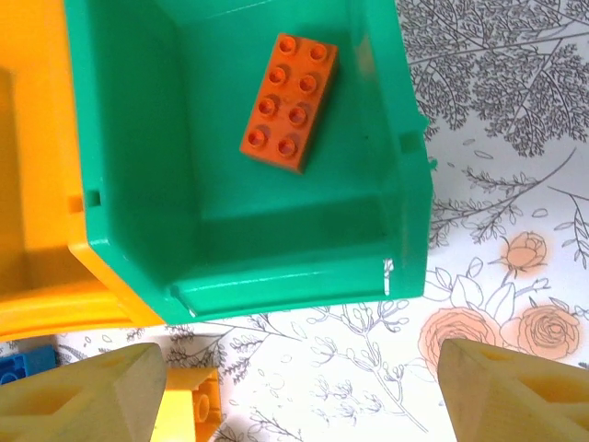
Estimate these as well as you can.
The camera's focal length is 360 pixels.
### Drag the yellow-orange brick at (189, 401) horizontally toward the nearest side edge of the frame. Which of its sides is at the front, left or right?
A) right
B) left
B)

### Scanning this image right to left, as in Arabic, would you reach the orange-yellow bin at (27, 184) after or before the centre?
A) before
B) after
B)

